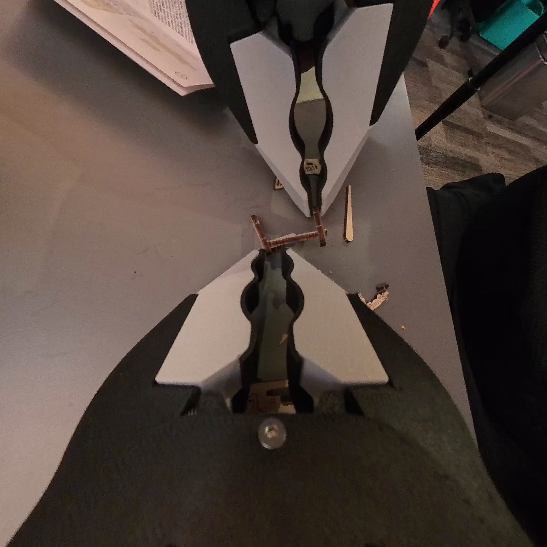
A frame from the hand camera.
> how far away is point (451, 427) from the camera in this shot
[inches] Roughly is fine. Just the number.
2
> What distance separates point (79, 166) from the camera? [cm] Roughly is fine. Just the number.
14
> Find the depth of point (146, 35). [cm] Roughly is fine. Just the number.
14
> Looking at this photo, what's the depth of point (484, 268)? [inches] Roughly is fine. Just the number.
9
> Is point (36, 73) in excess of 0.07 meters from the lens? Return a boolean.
true
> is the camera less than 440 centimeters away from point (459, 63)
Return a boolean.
true
